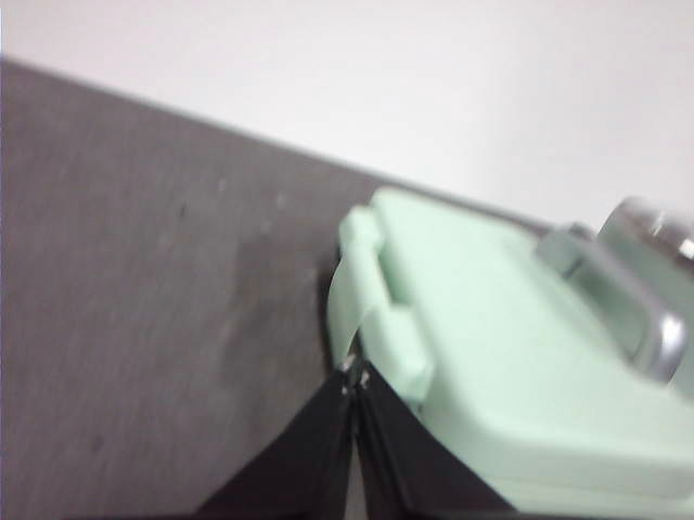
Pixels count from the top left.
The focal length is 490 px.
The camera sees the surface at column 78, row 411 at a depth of 242 mm.
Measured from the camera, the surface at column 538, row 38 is 689 mm away.
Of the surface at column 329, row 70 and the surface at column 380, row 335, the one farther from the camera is the surface at column 329, row 70.
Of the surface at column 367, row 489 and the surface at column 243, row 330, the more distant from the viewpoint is the surface at column 243, row 330.
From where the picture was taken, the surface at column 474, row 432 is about 220 mm away.
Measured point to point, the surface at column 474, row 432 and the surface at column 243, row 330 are 175 mm apart.
